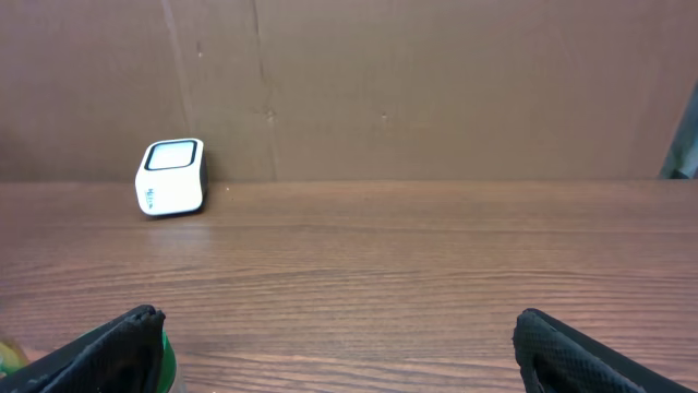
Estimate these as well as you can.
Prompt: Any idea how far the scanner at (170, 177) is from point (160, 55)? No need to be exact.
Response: Estimated: 0.21 metres.

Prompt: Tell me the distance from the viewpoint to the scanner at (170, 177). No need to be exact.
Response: About 0.51 metres from the camera.

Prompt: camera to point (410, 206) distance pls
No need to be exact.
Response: Depth: 0.53 metres.

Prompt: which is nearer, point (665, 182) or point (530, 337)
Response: That's point (530, 337).

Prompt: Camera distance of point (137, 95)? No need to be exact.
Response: It's about 0.60 metres away.

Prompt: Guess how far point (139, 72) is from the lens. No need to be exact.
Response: Somewhere near 0.58 metres.

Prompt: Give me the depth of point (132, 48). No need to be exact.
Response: About 0.56 metres from the camera.

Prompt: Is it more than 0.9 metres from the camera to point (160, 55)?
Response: No

